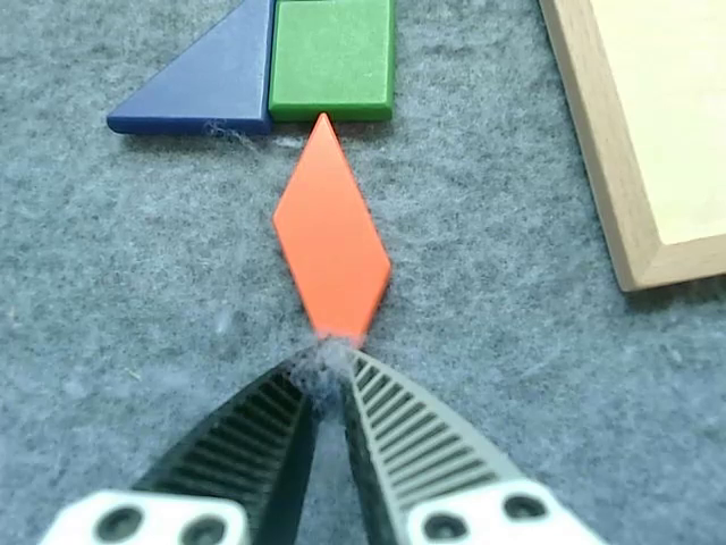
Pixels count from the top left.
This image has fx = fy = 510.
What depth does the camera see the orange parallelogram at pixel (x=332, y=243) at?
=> 133 mm
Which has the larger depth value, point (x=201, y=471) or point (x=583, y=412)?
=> point (x=583, y=412)
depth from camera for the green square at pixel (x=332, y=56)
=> 142 mm
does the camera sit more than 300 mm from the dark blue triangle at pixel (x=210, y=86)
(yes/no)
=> no
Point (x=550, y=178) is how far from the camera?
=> 142 mm
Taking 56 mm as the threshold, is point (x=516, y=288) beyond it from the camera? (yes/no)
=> yes
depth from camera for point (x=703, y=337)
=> 133 mm
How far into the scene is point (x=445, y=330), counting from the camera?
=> 137 mm
